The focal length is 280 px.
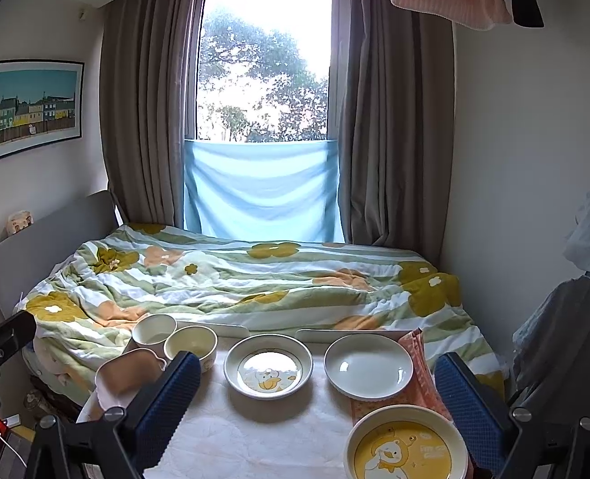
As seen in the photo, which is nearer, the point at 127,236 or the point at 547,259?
the point at 547,259

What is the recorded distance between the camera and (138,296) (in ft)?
3.53

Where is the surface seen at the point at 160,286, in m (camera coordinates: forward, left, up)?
(1.159, 0.622, -0.199)

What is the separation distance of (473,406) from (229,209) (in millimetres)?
1819

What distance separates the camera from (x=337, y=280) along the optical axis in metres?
1.18

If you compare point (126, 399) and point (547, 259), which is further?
point (547, 259)

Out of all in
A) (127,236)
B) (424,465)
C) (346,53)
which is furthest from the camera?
(127,236)

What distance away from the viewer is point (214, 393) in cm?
45.2

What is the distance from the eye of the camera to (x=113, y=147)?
4.832 feet

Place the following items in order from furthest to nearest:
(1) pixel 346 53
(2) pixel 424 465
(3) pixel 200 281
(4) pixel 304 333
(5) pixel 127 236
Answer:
(5) pixel 127 236 → (1) pixel 346 53 → (3) pixel 200 281 → (4) pixel 304 333 → (2) pixel 424 465

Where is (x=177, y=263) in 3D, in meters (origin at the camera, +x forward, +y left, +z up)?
(1.298, 0.591, -0.104)

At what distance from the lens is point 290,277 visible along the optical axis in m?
1.23

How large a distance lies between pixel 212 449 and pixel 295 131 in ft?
5.49

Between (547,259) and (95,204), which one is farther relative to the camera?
(95,204)

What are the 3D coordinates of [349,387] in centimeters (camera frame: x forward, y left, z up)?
(46.4, -10.1, -28.0)

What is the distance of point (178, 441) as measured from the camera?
1.118ft

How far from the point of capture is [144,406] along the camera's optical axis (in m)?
0.07

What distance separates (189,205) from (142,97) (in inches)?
32.68

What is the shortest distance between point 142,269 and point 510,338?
168.5cm

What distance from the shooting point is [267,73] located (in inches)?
60.29

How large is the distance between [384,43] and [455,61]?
1.487 feet

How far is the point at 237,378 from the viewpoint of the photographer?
0.49 m

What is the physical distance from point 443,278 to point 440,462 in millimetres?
785
